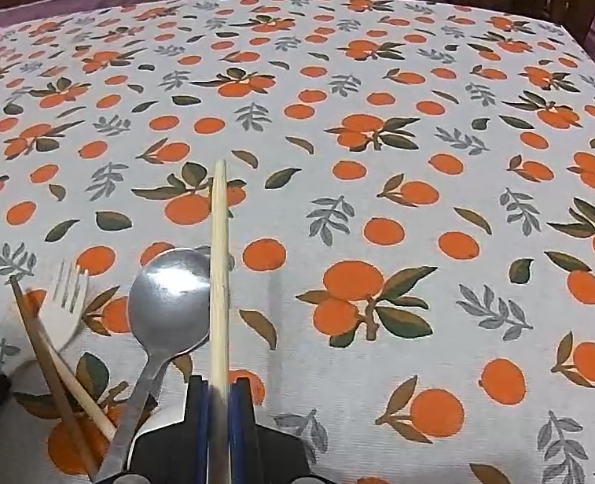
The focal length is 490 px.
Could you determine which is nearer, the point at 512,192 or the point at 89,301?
the point at 89,301

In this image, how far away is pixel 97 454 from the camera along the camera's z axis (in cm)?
16.1

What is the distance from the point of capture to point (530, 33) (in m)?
0.466

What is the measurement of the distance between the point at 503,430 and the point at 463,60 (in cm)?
33.5

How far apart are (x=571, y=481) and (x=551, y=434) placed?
0.070 feet

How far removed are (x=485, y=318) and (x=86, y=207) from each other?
0.735ft

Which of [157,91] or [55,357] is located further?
[157,91]

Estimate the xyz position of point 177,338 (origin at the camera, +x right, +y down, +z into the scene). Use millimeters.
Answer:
(-49, 40, 193)

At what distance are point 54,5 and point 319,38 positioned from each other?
0.995m

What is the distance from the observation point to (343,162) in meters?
0.287

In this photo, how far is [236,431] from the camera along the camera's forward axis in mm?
96

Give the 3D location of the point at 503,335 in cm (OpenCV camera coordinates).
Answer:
(9.2, 3.9, 19.8)

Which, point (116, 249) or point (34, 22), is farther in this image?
point (34, 22)

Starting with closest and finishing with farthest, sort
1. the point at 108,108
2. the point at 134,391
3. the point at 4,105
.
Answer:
1. the point at 134,391
2. the point at 108,108
3. the point at 4,105

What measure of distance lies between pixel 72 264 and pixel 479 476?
0.215 meters

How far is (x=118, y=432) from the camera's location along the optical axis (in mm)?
164

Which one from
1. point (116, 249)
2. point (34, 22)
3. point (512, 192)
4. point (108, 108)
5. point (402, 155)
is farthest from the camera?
point (34, 22)

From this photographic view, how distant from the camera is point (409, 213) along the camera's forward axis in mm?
254

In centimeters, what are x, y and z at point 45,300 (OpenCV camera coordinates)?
(-12.4, 2.8, 21.6)

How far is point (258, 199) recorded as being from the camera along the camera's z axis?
0.867 ft

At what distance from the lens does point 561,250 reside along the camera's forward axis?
233 millimetres

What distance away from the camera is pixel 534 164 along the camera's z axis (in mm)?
288

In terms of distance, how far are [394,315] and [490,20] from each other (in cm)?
43.8
